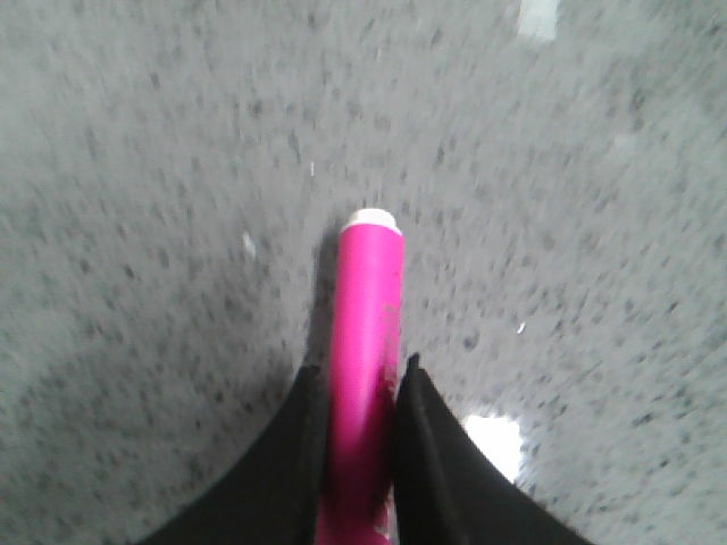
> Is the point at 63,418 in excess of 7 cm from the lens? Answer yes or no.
yes
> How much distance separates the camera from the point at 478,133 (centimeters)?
17.1 cm
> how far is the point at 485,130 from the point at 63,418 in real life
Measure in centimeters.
14.0 cm
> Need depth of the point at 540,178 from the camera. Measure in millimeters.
167 mm
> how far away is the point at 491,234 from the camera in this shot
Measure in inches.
6.3 in
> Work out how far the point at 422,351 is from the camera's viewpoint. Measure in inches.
5.8 in
